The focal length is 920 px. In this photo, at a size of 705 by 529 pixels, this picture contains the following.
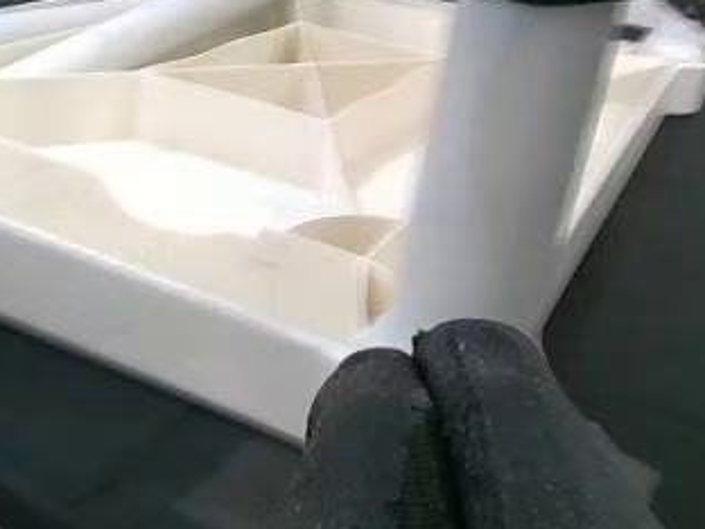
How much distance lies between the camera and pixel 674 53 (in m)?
0.55

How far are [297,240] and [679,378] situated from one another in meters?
0.14

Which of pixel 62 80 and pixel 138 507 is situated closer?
pixel 138 507

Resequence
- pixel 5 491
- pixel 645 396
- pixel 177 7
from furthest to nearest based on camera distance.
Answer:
pixel 177 7 > pixel 645 396 > pixel 5 491

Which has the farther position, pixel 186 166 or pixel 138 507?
pixel 186 166

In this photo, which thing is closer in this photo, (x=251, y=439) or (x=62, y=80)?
(x=251, y=439)

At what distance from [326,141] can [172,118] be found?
6.5 centimetres

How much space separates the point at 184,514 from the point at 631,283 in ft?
0.69

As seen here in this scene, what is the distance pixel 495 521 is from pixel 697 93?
1.783 feet

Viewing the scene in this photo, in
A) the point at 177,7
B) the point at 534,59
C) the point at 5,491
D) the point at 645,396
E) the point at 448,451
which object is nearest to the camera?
the point at 448,451

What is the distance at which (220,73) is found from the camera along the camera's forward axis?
0.39m

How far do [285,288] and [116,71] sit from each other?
202mm

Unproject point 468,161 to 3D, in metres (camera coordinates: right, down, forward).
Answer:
(0.023, -0.020, 0.178)

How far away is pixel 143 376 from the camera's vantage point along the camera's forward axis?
0.793 ft

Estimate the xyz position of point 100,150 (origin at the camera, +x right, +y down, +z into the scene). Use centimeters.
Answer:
(-9.7, -4.4, 35.0)

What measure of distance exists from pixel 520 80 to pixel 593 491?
0.11 m

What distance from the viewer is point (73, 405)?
23.6cm

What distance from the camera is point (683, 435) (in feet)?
0.88

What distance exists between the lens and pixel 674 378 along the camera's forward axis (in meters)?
0.29

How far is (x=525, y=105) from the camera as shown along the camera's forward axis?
6.58 inches

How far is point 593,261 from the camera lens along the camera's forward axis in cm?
35.6

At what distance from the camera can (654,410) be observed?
0.28 m

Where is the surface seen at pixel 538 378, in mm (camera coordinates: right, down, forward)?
(17, 10, 82)
